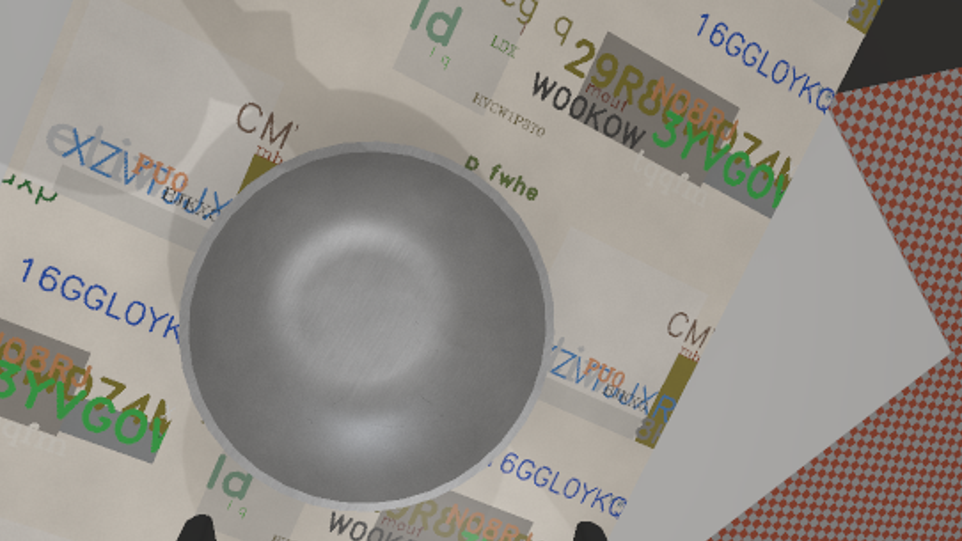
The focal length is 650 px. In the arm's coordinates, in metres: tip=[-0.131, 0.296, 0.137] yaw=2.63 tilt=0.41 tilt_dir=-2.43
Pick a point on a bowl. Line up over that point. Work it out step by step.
Bowl: pixel (366, 327)
Spot straight below the gripper: (345, 352)
Gap right in the image: about 0.007 m
Gap up in the image: about 0.010 m
Image right, in the arm's axes = (cos(yaw), sin(yaw)) = (cos(2.63), sin(2.63)) = (-0.872, 0.490)
Image up, in the arm's axes = (-sin(yaw), cos(yaw)) = (-0.490, -0.872)
Move = gap right * image right + gap up * image up = 0.007 * (-0.872, 0.490) + 0.010 * (-0.490, -0.872) = (-0.011, -0.005) m
New position = tip + move = (-0.131, 0.296) + (-0.011, -0.005) = (-0.142, 0.291) m
Distance to move = sqrt((-0.011)^2 + (-0.005)^2) = 0.012 m
Already lined up (within 0.02 m)? 0.012 < 0.02, so yes
